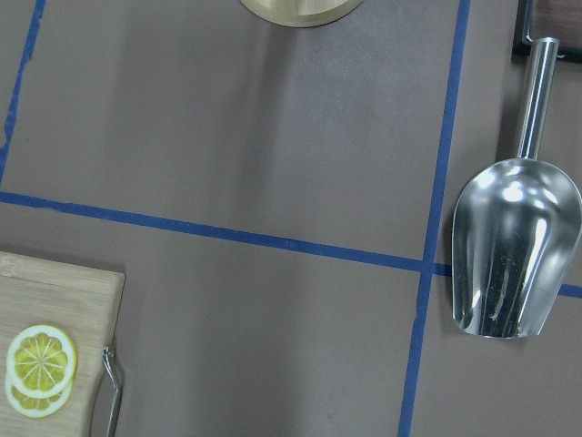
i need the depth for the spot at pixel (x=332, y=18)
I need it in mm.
391
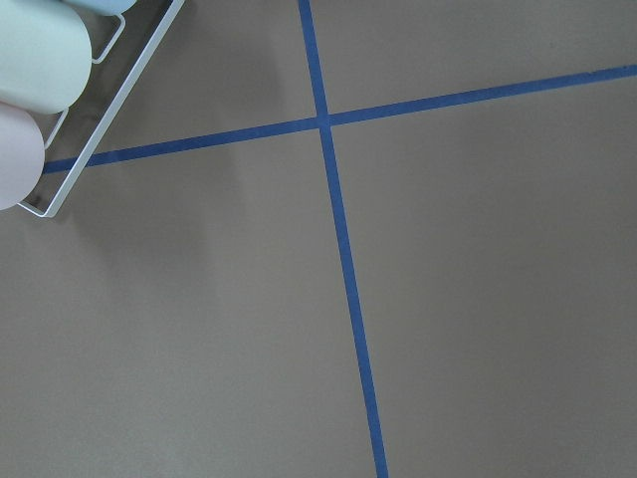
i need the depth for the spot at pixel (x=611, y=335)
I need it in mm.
402
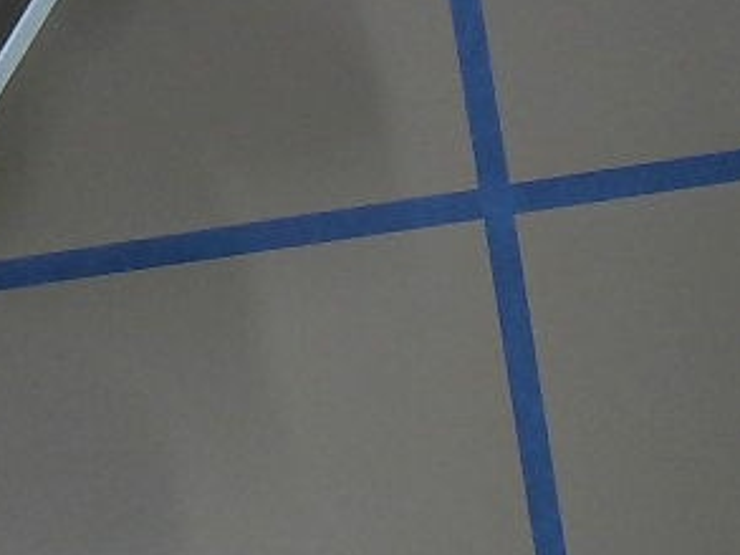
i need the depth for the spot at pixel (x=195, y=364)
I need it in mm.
382
